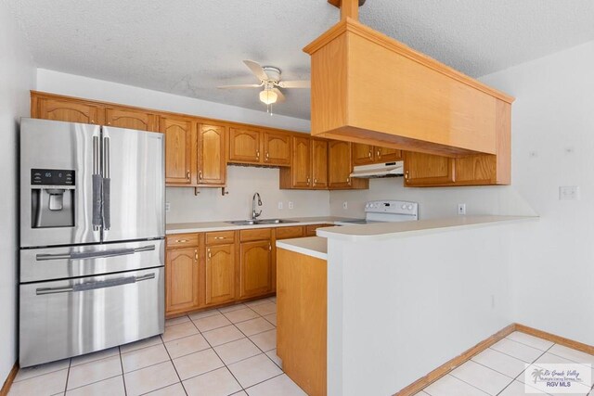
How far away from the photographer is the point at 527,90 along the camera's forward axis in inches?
104

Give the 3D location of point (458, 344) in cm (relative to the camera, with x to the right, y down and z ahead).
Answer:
(117, 106, 213)

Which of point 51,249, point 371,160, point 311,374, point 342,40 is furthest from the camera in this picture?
point 371,160

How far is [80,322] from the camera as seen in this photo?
217 cm

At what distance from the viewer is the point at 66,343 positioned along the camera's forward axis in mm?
2125

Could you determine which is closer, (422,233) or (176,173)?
(422,233)

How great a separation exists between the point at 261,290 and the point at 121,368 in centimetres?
161

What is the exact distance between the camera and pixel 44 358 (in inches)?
81.2

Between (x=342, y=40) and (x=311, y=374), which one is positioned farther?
(x=311, y=374)

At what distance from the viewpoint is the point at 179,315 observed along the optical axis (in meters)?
3.02

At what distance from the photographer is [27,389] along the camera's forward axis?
1.87 m

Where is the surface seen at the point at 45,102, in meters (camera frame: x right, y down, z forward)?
(-2.20, -0.84, 2.57)

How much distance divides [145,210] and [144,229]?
0.50 ft

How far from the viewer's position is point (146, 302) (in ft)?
8.03

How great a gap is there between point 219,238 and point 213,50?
6.01ft

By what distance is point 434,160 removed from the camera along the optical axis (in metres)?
2.97

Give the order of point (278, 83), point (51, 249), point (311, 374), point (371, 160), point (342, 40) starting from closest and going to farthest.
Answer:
point (342, 40), point (311, 374), point (51, 249), point (278, 83), point (371, 160)

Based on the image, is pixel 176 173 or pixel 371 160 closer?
pixel 176 173

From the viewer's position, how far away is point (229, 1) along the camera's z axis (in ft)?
6.02

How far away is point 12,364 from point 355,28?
9.75 ft

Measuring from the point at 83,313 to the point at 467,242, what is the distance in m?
2.91

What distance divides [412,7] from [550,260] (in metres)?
2.38

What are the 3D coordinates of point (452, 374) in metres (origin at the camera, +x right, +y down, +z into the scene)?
(1.07, 1.21, 2.02)
